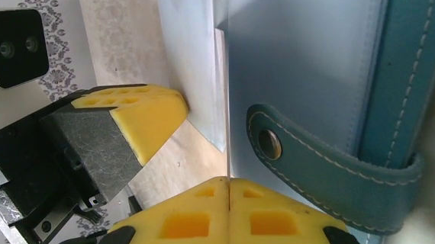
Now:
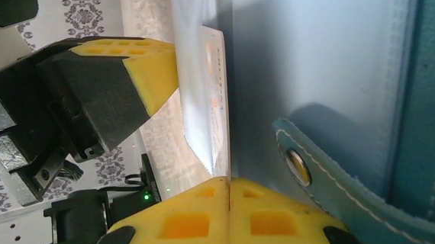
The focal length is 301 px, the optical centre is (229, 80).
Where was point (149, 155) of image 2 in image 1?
[137, 194]
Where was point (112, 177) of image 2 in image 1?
hidden
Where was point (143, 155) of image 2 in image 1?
[131, 198]
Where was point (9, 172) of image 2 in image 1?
moved
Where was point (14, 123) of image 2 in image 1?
moved
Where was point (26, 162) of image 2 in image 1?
moved
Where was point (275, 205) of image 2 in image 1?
on the gripper
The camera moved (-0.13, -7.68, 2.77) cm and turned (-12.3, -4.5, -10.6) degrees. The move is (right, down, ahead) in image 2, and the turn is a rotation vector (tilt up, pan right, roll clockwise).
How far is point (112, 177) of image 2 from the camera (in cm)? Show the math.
In image 1: hidden, so can't triangulate
Depth ≈ 78.8 cm
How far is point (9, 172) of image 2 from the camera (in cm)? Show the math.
In image 1: it moved, so can't triangulate
Depth ≈ 14.6 cm
